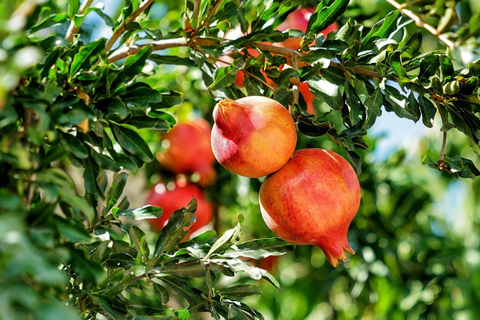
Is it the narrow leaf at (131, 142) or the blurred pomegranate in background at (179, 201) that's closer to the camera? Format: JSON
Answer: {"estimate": "narrow leaf"}
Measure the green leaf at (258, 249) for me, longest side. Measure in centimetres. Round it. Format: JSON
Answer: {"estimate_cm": 6}
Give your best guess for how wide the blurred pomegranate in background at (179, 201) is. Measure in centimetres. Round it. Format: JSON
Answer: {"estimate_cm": 8}
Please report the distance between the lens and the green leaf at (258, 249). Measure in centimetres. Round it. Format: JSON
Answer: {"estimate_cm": 70}
